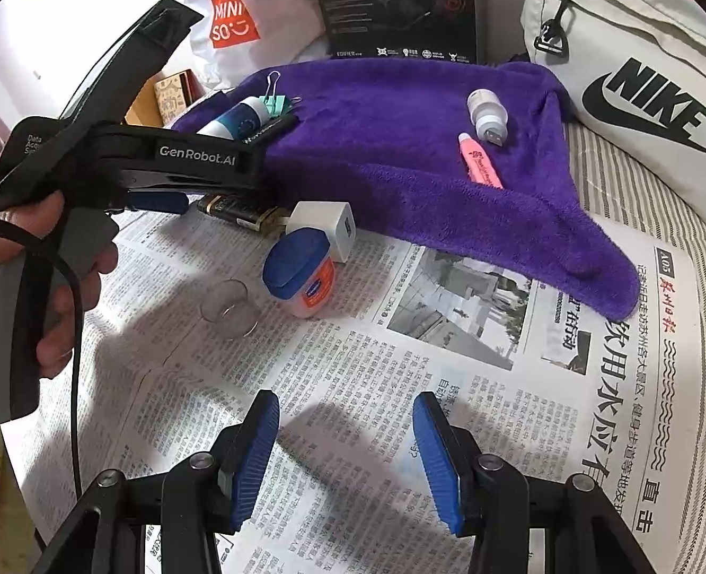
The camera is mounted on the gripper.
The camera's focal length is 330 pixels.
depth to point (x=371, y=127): 251 millimeters.
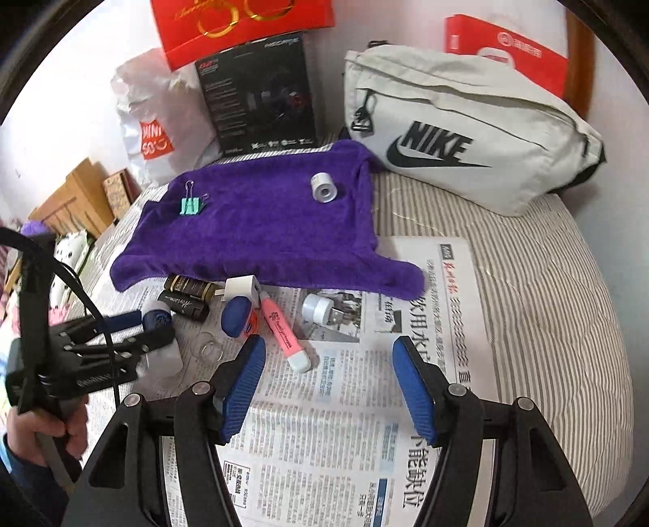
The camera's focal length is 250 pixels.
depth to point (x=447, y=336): 194 millimeters.
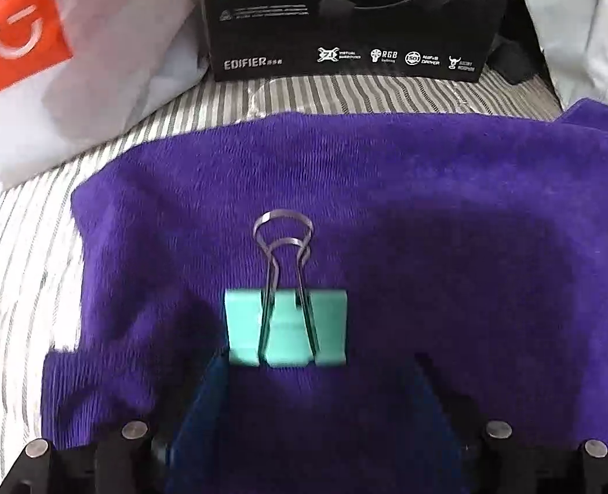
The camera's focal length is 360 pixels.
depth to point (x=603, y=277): 141 millimeters.
